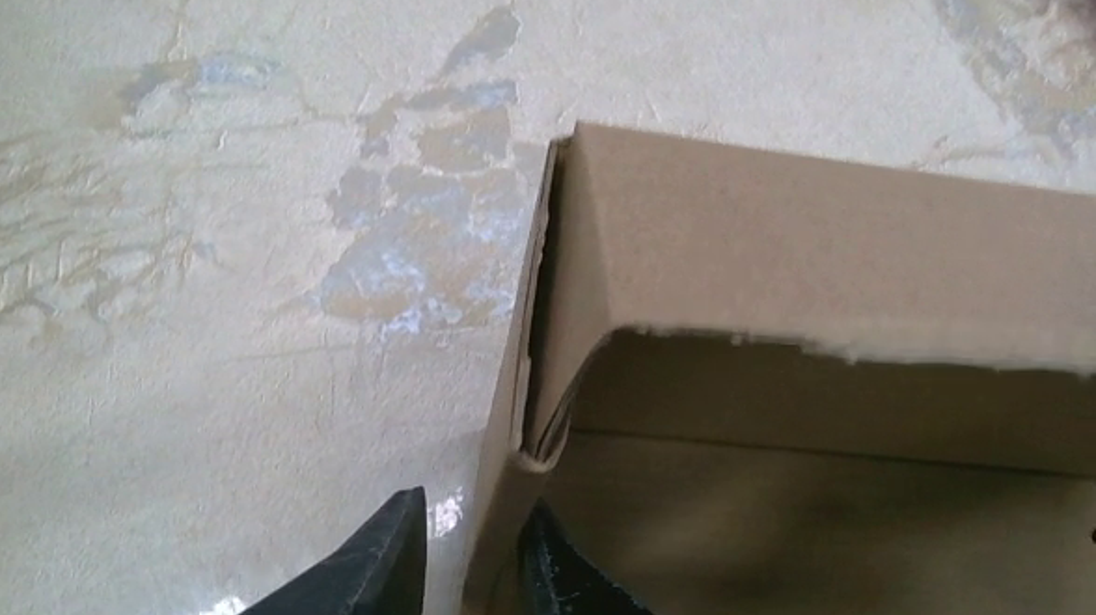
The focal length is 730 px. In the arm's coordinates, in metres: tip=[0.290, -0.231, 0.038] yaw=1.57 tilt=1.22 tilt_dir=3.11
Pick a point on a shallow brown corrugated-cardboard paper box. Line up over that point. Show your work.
Shallow brown corrugated-cardboard paper box: at (712, 302)
Where the gripper would land: (467, 534)
Error right in the image ≈ 0.022 m
Error up in the image ≈ 0.006 m
Image right, in the arm's axes = (cos(yaw), sin(yaw)) = (cos(1.57), sin(1.57)) = (0.001, 1.000)
Image up, in the arm's axes = (-sin(yaw), cos(yaw)) = (-1.000, 0.001)
Move = error right × image right + error up × image up = 0.022 × (0.001, 1.000) + 0.006 × (-1.000, 0.001) = (-0.006, 0.022) m
Goal = tip + move = (0.290, -0.231) + (-0.006, 0.022) = (0.284, -0.209) m
Distance to move = √((-0.006)² + 0.022²) = 0.023 m
Lined up already (within 0.02 m)? 0.023 ≥ 0.02, so no
